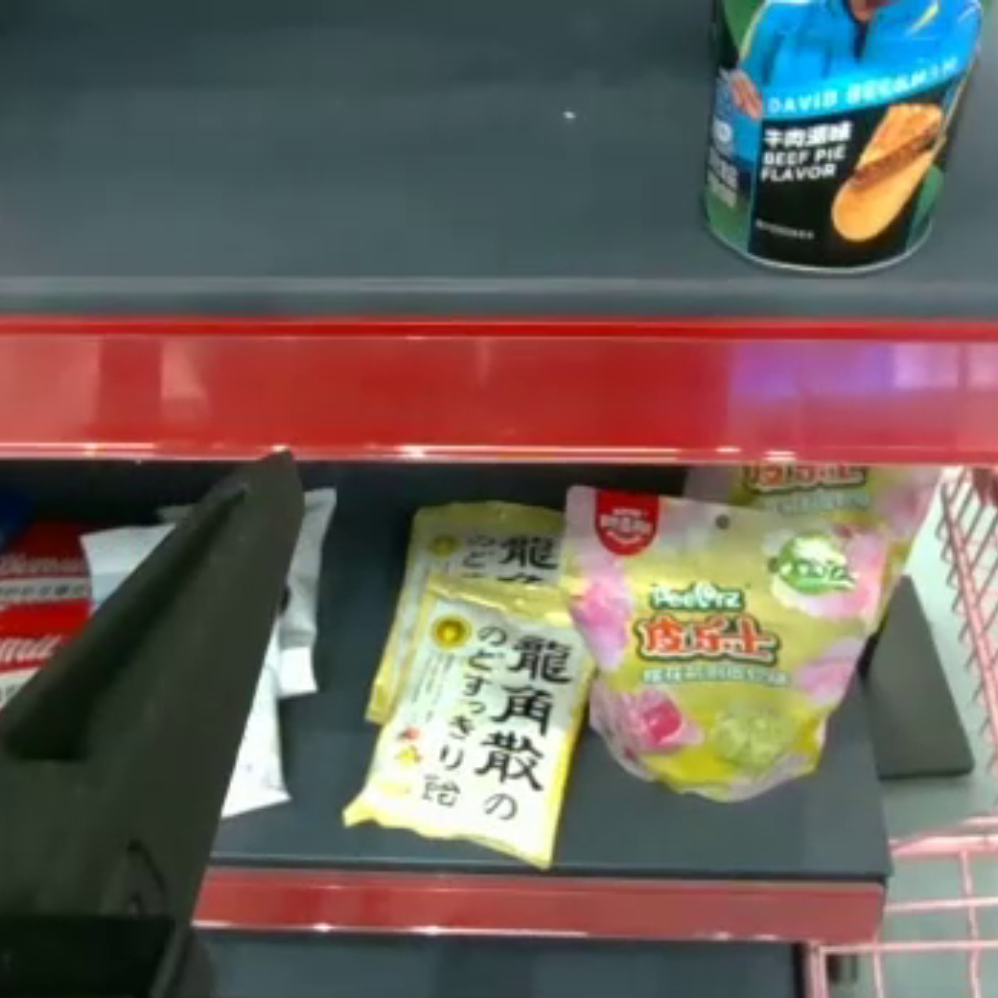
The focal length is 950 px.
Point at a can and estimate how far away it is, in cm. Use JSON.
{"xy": [841, 70], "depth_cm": 21.6}
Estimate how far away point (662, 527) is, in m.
0.510
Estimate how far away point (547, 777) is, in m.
0.592
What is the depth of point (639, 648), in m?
0.535
